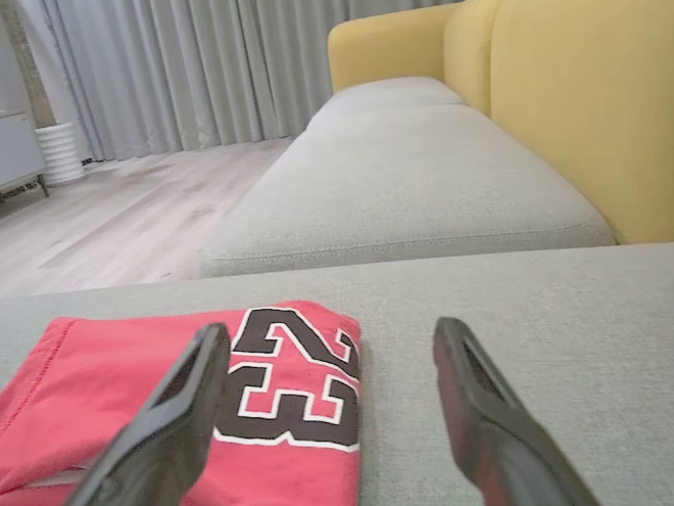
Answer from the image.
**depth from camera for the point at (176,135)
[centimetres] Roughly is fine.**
About 401 cm.

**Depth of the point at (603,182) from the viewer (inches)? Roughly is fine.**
Its depth is about 28 in.

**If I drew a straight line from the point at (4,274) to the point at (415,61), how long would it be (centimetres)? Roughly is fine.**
It's about 220 cm.

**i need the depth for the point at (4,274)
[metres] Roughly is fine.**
Looks like 1.81 m.

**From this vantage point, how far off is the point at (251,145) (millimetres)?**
Approximately 3702 mm.

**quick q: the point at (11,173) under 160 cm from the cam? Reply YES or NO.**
NO

